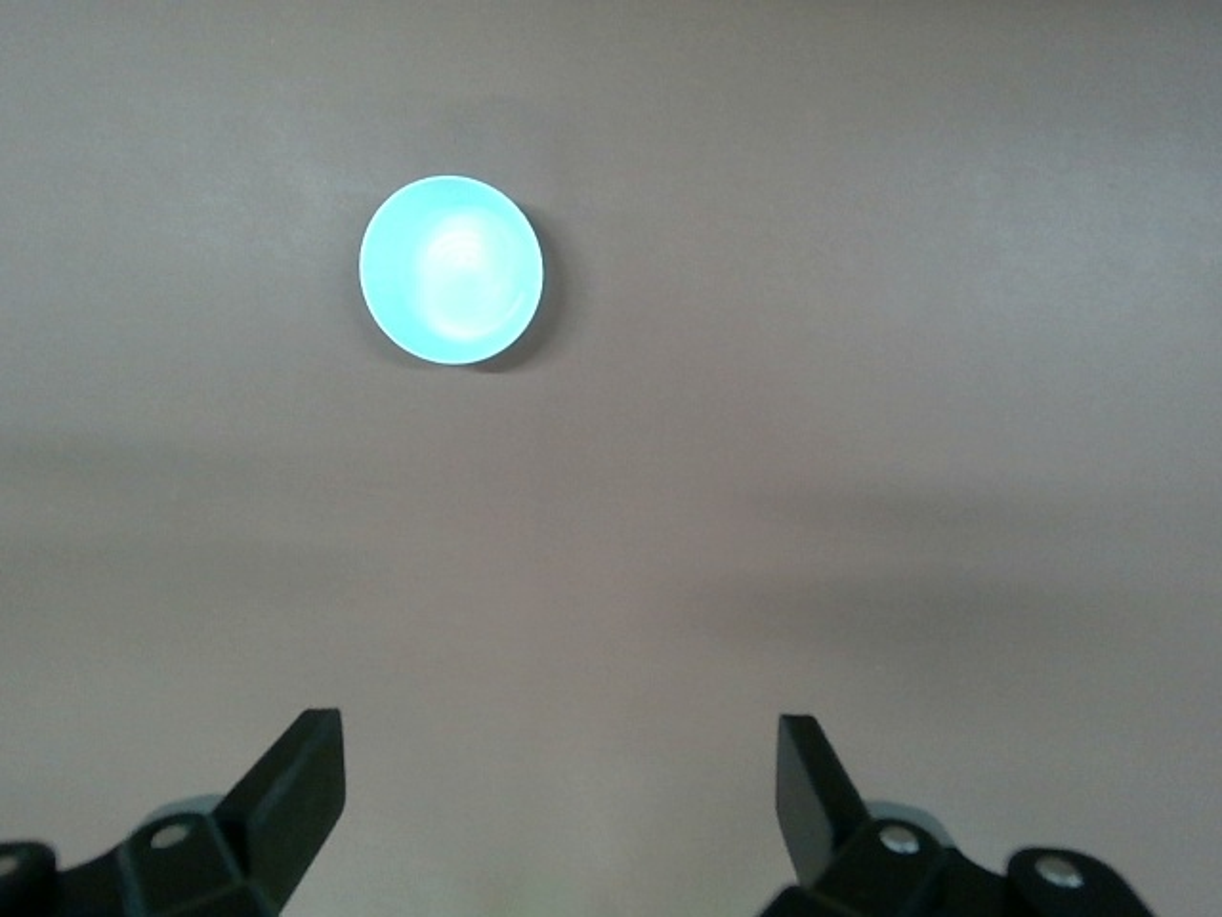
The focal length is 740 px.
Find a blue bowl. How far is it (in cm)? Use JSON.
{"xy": [451, 258], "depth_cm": 50.6}
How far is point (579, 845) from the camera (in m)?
0.604
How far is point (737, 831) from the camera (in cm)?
60.0
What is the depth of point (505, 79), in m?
0.493
